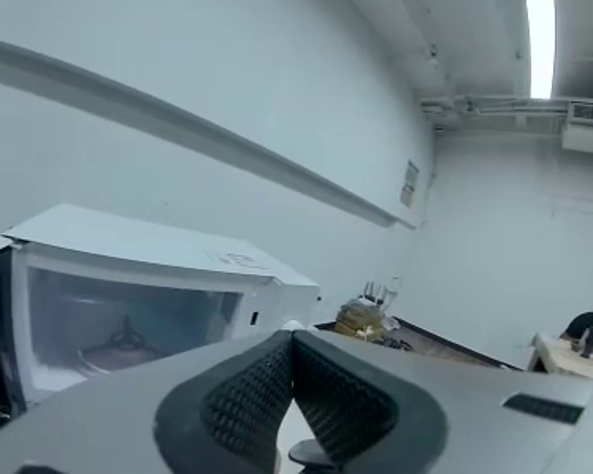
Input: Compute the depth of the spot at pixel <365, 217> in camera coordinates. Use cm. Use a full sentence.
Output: The spot at pixel <365, 217> has a depth from the camera of 251.4 centimeters.
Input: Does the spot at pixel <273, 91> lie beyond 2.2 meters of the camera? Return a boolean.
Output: false
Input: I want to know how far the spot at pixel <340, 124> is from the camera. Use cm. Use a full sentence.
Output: Along the camera's viewing axis, the spot at pixel <340, 124> is 174.8 centimeters out.
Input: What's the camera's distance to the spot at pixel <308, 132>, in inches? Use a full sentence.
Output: The spot at pixel <308, 132> has a depth from the camera of 61.5 inches.
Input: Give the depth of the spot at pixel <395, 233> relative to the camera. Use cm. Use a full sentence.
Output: Along the camera's viewing axis, the spot at pixel <395, 233> is 304.2 centimeters out.
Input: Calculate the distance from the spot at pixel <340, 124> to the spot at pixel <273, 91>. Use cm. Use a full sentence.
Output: The spot at pixel <273, 91> lies at a distance from the spot at pixel <340, 124> of about 65.9 centimeters.
